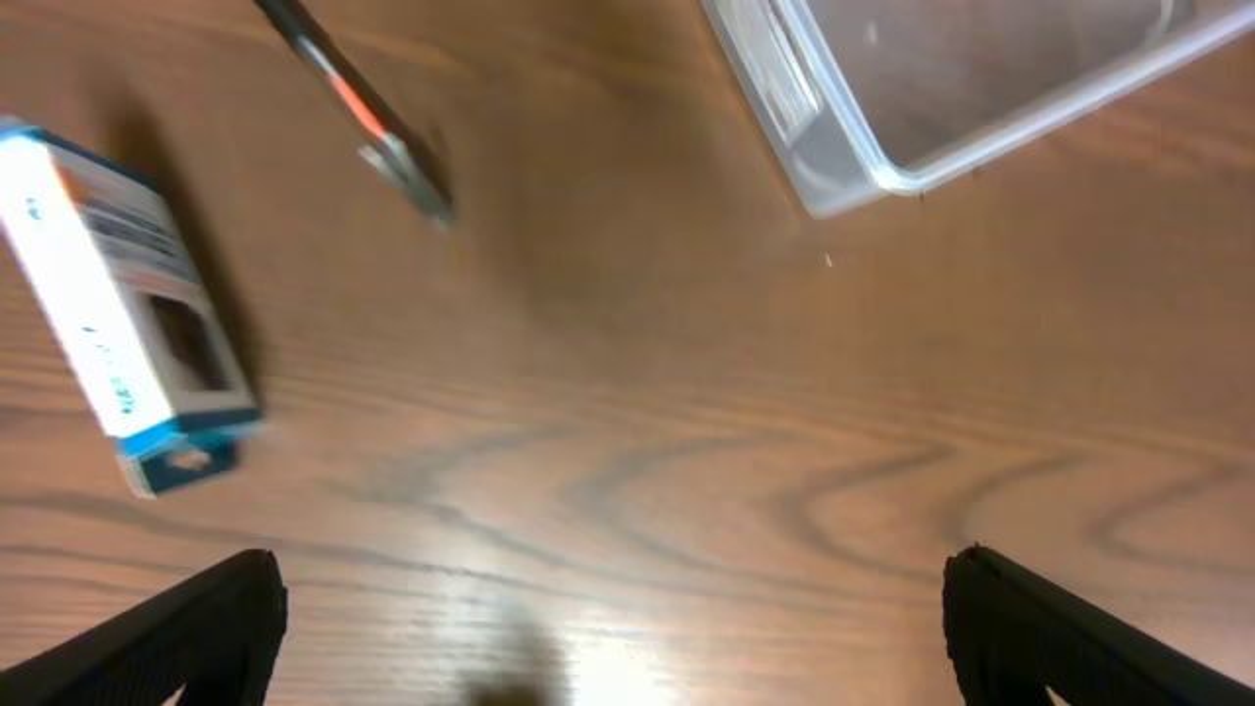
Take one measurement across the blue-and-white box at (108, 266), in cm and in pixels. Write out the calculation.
Physical size ≈ 15.3 cm
Edge pixels: (40, 130), (213, 476)
Size in pixels = √((213 - 40)² + (476 - 130)²) = 387 px
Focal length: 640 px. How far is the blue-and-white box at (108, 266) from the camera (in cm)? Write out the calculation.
Depth = focal length · physical size / size in pixels = 640 · 15.3 / 387 = 25.3 cm
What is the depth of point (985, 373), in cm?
37.2
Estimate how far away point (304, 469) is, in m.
0.32
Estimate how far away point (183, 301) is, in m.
0.29
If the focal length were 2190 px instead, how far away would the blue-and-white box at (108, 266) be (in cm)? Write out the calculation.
Depth = focal length · physical size / size in pixels = 2190 · 15.3 / 387 = 86.6 cm
